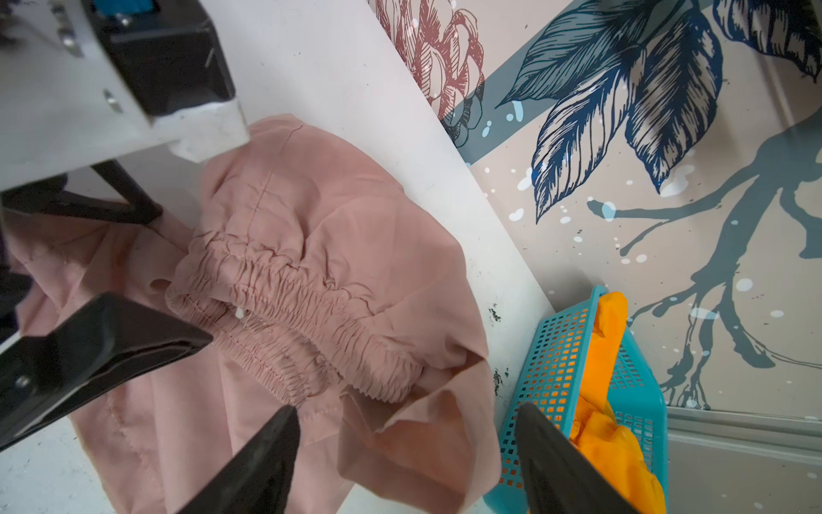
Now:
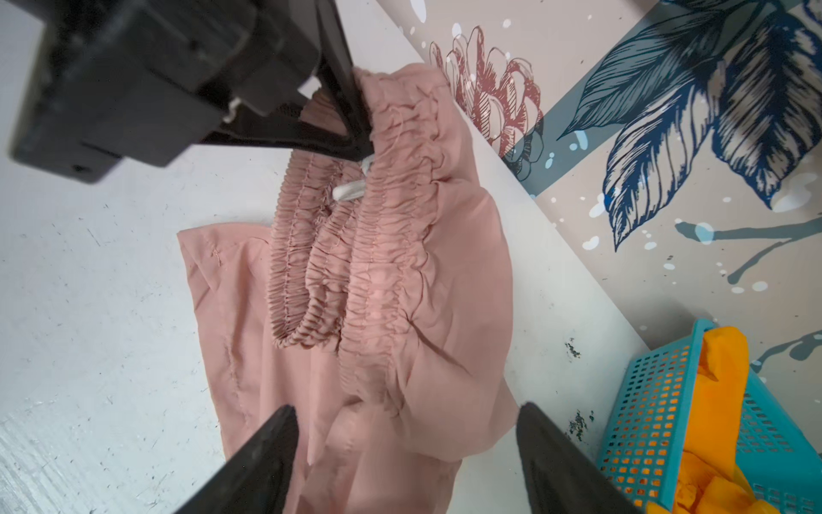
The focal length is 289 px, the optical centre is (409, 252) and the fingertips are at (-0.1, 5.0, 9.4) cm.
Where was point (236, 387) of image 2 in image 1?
[118, 424]
